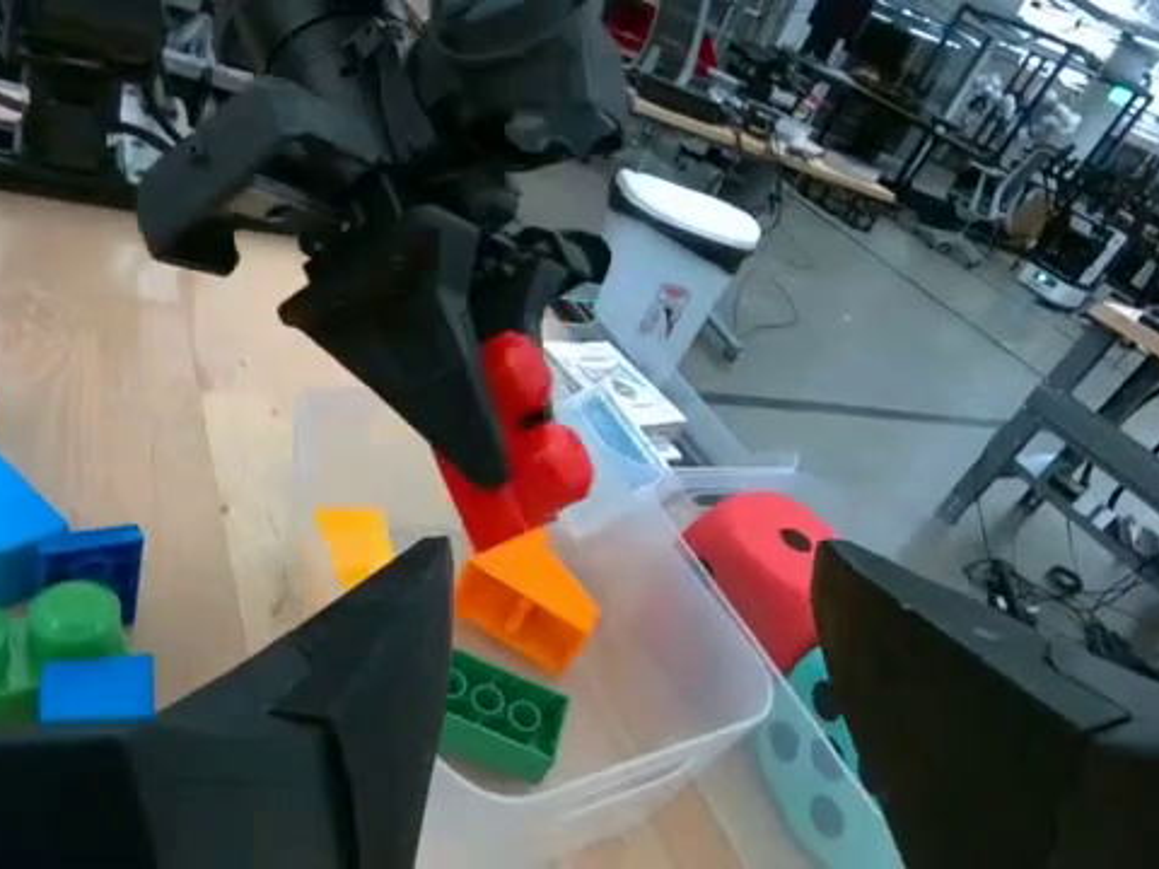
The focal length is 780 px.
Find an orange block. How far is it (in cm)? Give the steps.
Location: (522, 599)
Edges: (475, 555), (593, 631)
Size in pixels = √((593 − 475)² + (631 − 555)²) = 140 px
Actual size ≈ 6.3 cm
Distance = focal length × actual size / size in pixels = 780 × 6.3 / 140 = 35.1 cm
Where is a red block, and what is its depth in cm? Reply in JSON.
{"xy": [759, 534], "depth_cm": 37.7}
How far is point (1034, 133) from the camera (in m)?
4.789
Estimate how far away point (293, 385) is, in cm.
46.7
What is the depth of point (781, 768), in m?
0.326
